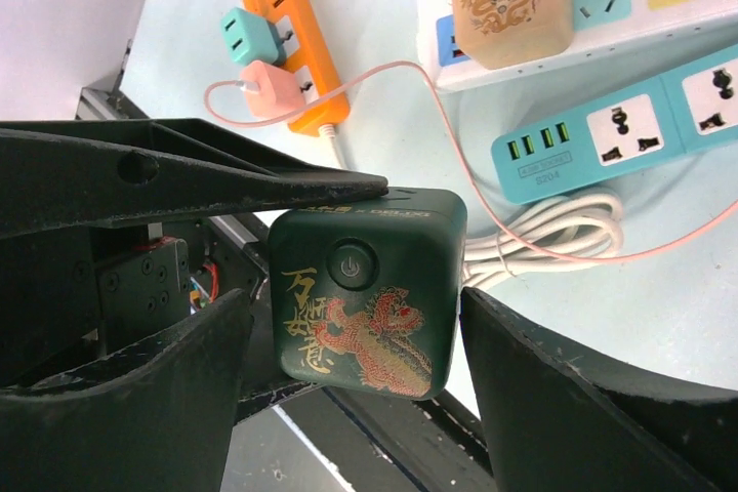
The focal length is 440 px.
Operator: Find x, y, z, in cm, such that the teal power strip is at the fingertip point plus (x, y, z) along the camera axes x right, y down, z forward.
Robot: [19.2, -9.5, 8.9]
